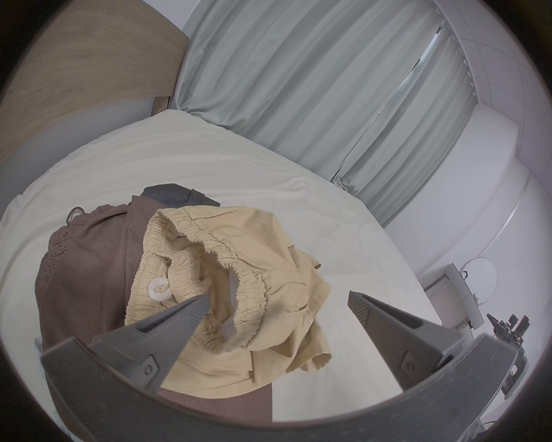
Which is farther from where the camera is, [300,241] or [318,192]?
[318,192]

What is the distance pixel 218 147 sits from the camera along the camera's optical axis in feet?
1.898

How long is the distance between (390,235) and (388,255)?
1.507 m

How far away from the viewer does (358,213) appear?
1.055 meters

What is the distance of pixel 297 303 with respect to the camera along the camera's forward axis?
13.6 centimetres

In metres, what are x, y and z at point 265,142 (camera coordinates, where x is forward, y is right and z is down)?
(1.031, -0.077, -0.583)

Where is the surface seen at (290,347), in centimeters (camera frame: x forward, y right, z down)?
(13.7, 1.7, 14.3)

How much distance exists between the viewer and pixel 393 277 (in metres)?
0.581

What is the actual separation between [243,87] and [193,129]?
18.35 inches

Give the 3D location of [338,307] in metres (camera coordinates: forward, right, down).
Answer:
(0.302, 0.145, 0.200)

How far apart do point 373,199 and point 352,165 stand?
61.3 cm

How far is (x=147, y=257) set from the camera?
0.122 metres

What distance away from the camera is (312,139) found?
1.058 m

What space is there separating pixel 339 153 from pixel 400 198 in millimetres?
1190

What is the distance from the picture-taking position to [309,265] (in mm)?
263

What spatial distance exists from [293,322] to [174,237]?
17.1cm

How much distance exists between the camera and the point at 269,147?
1065 millimetres

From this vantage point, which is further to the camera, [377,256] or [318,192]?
[318,192]

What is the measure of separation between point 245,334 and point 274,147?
46.16 inches

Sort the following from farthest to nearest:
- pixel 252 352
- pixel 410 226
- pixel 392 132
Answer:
pixel 410 226 → pixel 392 132 → pixel 252 352

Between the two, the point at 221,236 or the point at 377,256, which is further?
the point at 377,256

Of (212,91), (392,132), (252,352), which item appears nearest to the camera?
(252,352)

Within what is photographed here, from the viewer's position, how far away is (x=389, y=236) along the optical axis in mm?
1881
